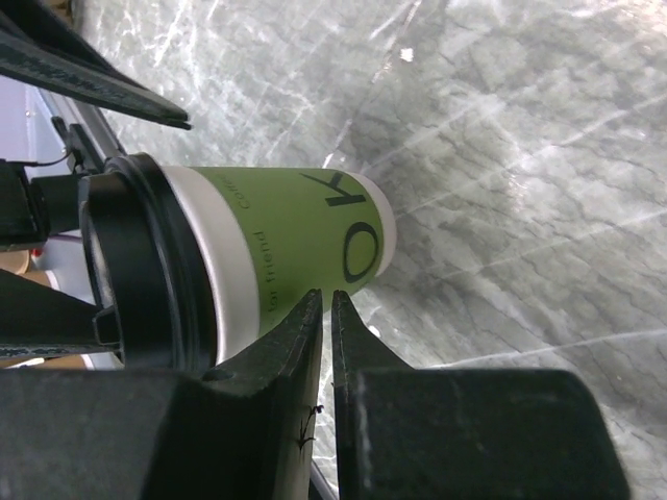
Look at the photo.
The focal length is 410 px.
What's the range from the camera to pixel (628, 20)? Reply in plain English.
The depth is 127 millimetres.

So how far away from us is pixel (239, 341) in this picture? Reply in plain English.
Close to 128 millimetres.

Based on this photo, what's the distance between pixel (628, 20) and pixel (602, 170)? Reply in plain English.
About 46 millimetres apart.

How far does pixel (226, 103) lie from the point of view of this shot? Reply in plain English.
281 millimetres or so.

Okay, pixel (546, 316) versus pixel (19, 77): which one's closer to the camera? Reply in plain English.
pixel (19, 77)

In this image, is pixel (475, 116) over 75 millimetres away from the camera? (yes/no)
Yes

